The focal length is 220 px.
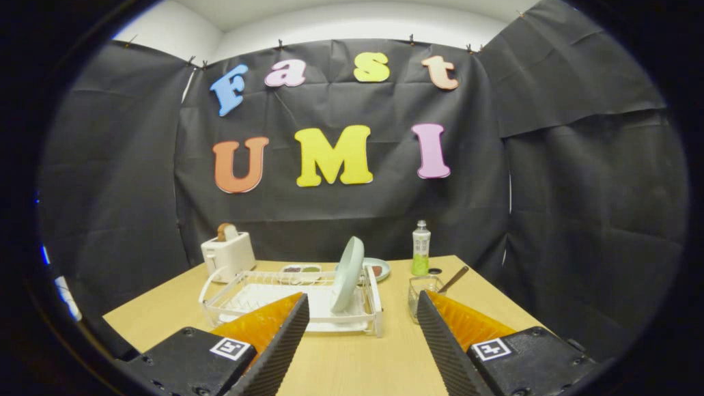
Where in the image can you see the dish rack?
(360, 312)

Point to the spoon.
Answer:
(454, 278)

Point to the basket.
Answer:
(414,306)

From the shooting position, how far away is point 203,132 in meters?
0.941

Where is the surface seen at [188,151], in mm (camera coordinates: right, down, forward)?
(-901, -306, 930)

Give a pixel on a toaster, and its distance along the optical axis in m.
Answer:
(228, 250), 0.622 m

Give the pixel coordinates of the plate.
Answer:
(348, 274)

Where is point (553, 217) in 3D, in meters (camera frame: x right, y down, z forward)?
(0.791, 0.075, 0.586)

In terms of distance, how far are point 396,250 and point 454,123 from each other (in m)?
0.742

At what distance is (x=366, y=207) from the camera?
95.4cm

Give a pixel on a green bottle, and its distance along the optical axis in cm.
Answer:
(421, 249), 67.0 cm

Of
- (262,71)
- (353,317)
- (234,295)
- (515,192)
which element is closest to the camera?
(353,317)

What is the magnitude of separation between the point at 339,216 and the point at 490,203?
720mm

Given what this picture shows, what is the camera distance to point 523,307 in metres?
0.652

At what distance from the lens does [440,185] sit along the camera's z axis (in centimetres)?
93.9

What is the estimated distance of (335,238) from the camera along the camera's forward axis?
0.961 meters

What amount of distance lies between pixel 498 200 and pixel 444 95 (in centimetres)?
66.4

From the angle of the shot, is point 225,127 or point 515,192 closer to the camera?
point 515,192

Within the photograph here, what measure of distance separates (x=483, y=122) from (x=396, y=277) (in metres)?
0.931

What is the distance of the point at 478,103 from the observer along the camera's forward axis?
90.3cm

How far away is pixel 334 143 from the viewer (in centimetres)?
95.5

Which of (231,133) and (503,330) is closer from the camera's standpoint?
(503,330)

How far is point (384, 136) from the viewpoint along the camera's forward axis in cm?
95.0
